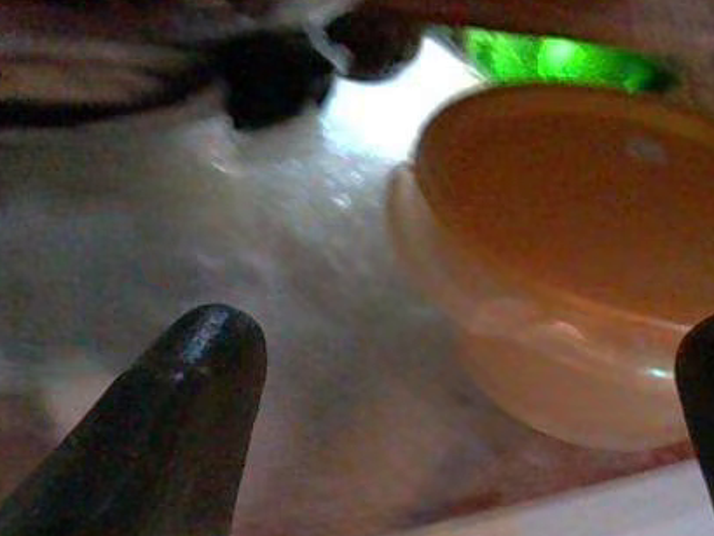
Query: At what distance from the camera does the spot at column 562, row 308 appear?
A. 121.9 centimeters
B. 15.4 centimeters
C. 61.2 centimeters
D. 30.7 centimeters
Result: B
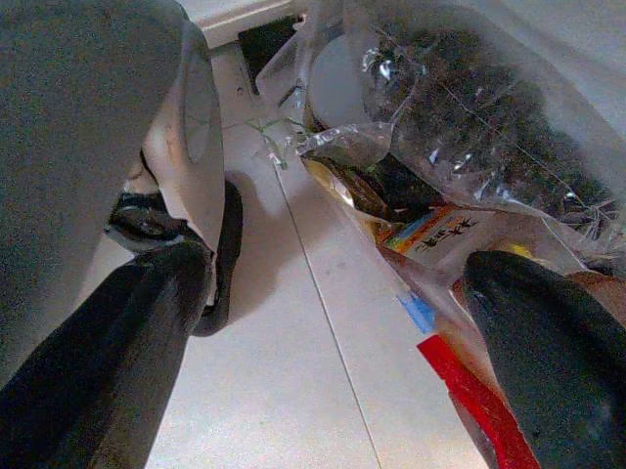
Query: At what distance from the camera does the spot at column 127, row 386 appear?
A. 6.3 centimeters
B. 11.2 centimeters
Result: A
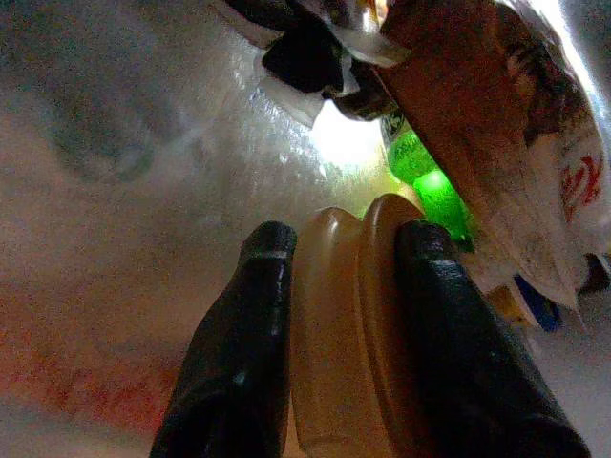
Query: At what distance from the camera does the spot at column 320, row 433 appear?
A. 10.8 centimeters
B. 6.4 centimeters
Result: B
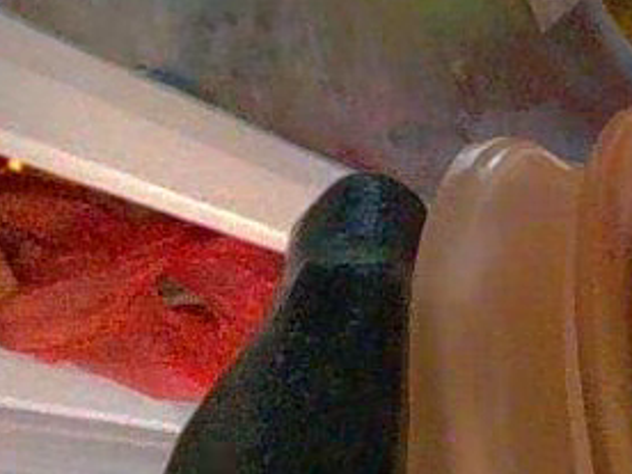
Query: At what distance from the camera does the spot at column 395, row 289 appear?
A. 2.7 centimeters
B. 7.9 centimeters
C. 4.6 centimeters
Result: B
